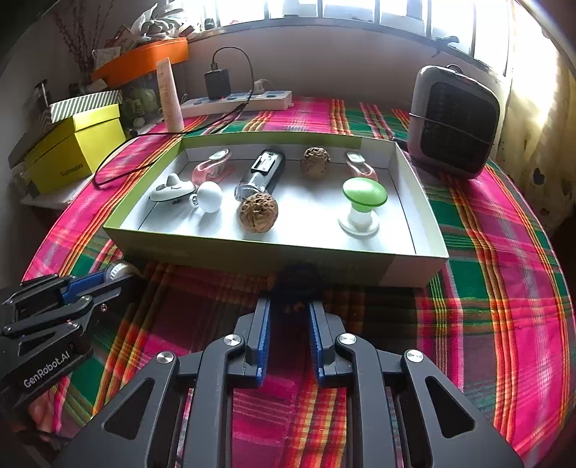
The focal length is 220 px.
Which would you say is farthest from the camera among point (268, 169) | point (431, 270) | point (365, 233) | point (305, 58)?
point (305, 58)

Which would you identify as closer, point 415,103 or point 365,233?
point 365,233

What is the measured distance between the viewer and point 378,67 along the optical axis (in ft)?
1.25

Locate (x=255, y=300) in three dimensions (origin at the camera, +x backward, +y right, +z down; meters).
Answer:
(-0.132, -0.019, 0.036)

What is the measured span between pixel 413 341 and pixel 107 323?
0.21 meters

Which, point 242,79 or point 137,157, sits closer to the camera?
point 137,157

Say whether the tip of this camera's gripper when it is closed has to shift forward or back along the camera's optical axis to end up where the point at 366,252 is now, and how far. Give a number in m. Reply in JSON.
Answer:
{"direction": "back", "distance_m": 0.024}

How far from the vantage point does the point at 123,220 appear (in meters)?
0.15

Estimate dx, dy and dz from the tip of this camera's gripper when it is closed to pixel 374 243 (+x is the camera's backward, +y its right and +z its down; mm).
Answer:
(-25, 64, -35)

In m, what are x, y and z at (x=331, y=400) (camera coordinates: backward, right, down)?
(-0.092, 0.024, 0.083)

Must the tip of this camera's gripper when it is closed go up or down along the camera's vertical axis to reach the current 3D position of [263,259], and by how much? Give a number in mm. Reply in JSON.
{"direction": "up", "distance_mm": 27}

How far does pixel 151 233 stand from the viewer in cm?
12.2

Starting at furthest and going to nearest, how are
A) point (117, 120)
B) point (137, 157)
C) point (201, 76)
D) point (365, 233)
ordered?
1. point (201, 76)
2. point (117, 120)
3. point (137, 157)
4. point (365, 233)

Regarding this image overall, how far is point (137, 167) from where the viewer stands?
0.26 meters

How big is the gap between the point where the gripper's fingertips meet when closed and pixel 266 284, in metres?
0.02

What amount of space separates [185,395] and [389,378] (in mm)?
75

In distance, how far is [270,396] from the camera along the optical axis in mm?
95

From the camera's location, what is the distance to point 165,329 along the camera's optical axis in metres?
0.12

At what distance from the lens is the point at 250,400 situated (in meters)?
0.09

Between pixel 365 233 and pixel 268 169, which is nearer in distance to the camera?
pixel 365 233

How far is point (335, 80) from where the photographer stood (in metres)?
0.44

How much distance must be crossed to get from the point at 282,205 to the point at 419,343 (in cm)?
14.7

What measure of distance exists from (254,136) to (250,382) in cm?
21.6

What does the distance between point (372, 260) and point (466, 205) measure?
17.8cm

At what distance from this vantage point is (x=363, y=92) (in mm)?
440

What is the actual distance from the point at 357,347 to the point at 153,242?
0.438ft

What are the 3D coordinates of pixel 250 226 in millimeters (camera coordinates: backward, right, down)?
(-152, -25, -10)
